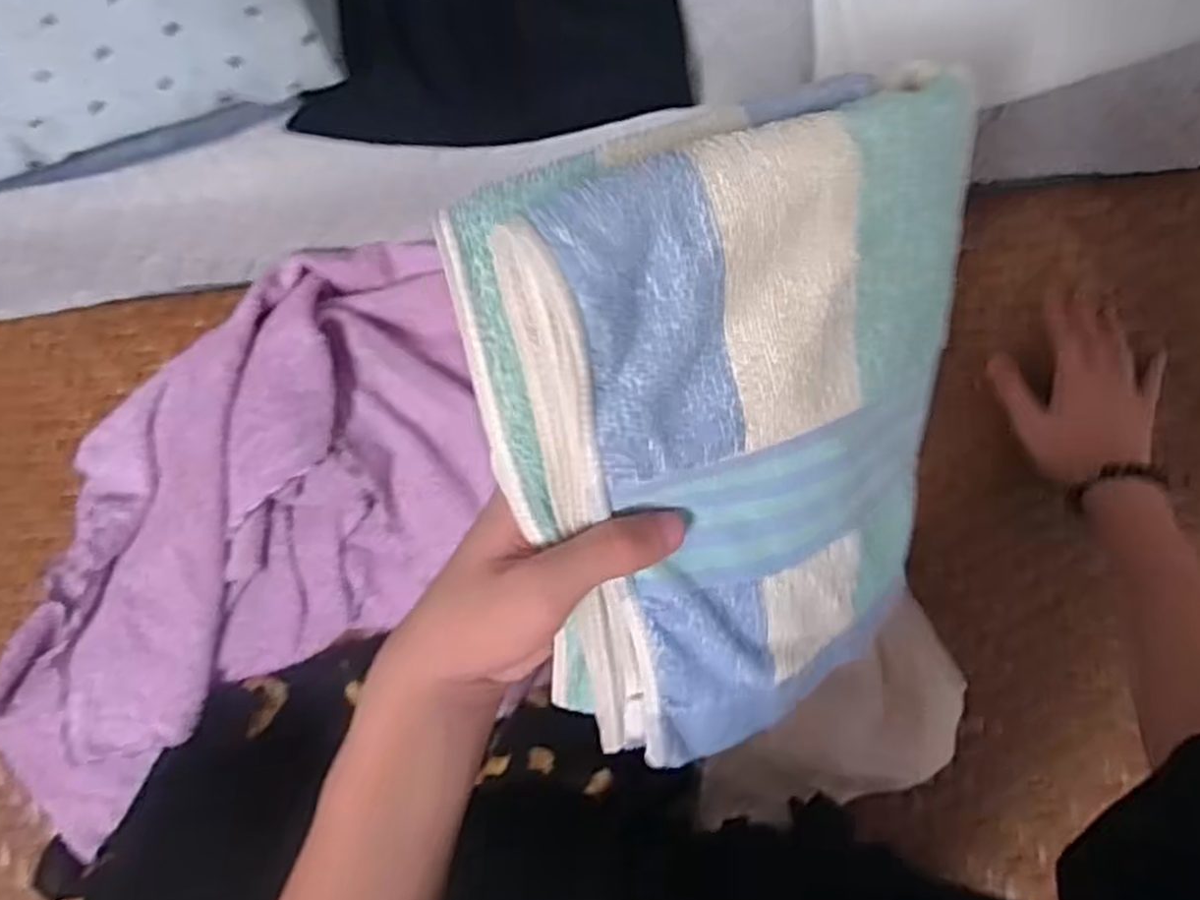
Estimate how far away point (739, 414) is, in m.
0.27
